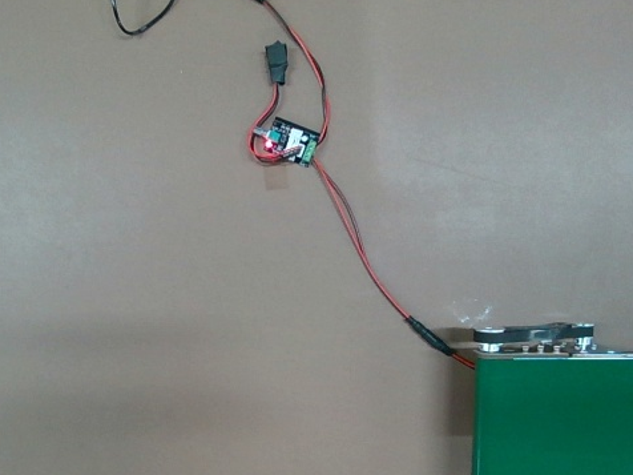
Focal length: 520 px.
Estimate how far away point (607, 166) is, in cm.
51.3
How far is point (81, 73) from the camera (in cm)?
52.6
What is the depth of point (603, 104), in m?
0.506
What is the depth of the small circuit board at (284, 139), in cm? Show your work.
Physical size: about 5.2 cm
Edges: (266, 132), (314, 151)
Size in the image = sqrt((314 - 266)^2 + (151 - 132)^2) = 52 px
Distance = focal length * physical size / size in the image = 520 * 5.2 / 52 = 52.0 cm
